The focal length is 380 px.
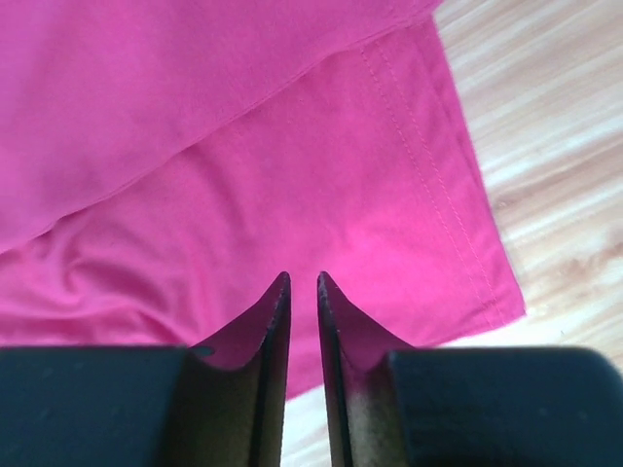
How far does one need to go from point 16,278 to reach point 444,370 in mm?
222

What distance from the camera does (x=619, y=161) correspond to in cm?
17.1

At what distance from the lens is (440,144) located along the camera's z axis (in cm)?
16.3

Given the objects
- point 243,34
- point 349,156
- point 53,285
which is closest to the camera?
point 243,34

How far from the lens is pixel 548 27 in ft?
0.479

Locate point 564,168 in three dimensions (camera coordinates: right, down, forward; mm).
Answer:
(118, -29, 171)

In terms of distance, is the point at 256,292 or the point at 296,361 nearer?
the point at 256,292

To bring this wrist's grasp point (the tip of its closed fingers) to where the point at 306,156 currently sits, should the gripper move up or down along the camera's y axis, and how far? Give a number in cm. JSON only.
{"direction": "up", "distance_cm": 5.3}

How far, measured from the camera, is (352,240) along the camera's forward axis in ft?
0.602

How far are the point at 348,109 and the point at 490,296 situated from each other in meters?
0.125

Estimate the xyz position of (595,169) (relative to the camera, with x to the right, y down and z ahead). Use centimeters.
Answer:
(13.3, -2.9, 17.2)

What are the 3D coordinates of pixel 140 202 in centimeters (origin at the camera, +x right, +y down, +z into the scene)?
(-7.6, -1.3, 17.2)

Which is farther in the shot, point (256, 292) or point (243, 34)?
point (256, 292)

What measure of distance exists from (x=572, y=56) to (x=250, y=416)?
0.179 m

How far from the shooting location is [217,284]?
19.2 cm

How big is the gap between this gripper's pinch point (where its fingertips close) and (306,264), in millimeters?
40

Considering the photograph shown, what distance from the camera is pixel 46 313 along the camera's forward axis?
19.7cm

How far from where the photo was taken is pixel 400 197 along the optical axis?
17.5 centimetres

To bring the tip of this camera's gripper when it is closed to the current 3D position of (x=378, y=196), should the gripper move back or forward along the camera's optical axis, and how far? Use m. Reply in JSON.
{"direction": "forward", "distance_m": 0.025}

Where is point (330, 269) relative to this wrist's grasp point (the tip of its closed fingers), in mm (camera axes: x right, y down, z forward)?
(13, -2, 41)

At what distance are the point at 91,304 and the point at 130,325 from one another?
0.023 meters

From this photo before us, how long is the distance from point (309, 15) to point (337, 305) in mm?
109

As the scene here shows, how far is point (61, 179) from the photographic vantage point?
166 millimetres

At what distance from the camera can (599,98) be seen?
158 mm

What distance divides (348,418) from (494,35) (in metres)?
0.154

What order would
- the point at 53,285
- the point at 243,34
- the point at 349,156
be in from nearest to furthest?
1. the point at 243,34
2. the point at 349,156
3. the point at 53,285

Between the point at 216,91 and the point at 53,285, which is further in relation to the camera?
the point at 53,285
